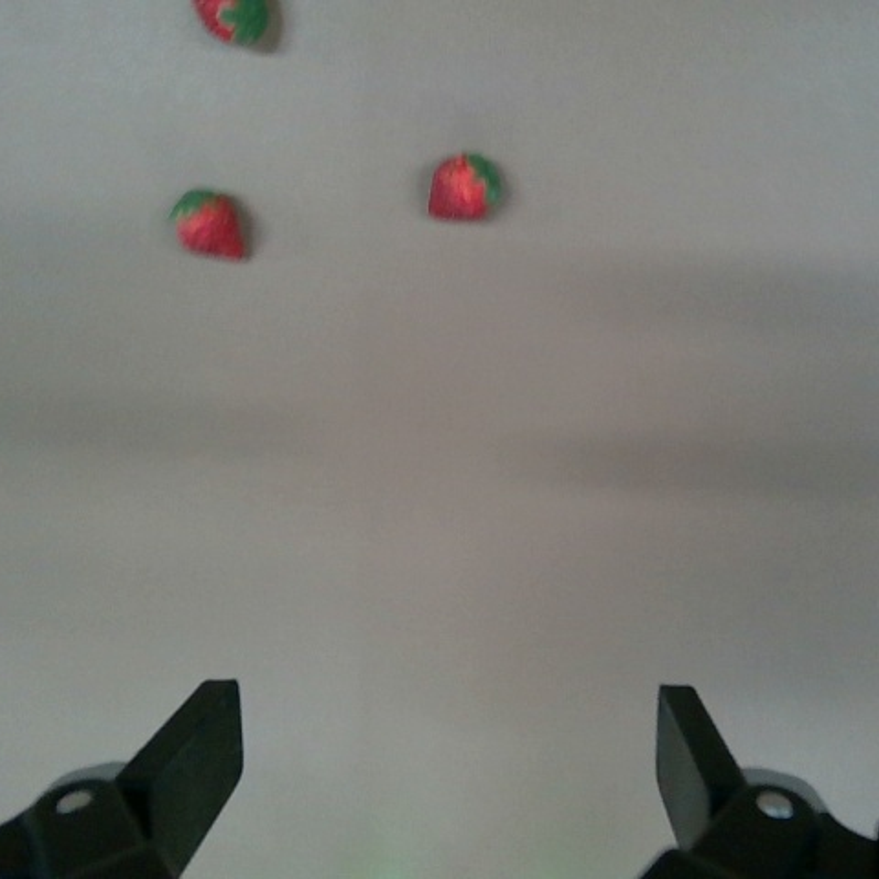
From the image, the width of the strawberry @ <467, 184> is estimated at 35 mm.
